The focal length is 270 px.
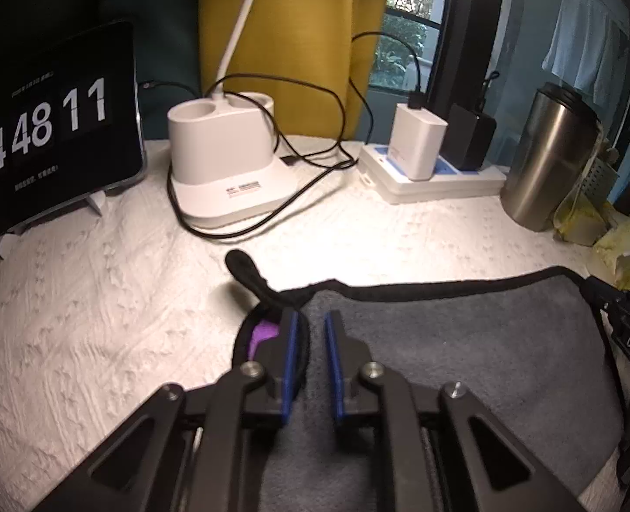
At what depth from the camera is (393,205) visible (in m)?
0.228

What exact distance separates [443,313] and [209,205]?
0.178 metres

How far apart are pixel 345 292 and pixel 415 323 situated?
44 millimetres

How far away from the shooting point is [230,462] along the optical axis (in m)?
0.042

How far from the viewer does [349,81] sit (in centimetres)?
22.0

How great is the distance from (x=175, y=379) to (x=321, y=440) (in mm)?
78

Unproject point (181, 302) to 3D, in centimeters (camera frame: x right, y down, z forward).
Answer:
(-7.8, 2.8, 14.2)

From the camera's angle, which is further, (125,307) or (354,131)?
(354,131)

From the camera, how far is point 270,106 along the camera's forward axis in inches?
7.72

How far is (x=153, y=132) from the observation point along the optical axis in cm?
25.1

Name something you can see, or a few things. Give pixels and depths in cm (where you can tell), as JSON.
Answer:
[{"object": "power strip", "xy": [435, 181], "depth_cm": 23.0}, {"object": "tablet clock", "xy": [48, 131]}, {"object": "white textured tablecloth", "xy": [70, 319]}, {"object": "dark grey towel", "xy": [462, 345], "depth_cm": 13.1}]

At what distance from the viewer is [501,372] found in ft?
0.382

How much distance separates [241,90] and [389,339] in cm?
23.7

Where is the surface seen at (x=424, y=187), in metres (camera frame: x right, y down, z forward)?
(0.103, -0.064, 0.230)

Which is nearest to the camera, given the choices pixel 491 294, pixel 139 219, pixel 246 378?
pixel 246 378

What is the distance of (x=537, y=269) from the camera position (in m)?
0.199

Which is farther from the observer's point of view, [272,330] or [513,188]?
[513,188]

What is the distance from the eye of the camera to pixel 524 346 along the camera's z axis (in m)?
0.129
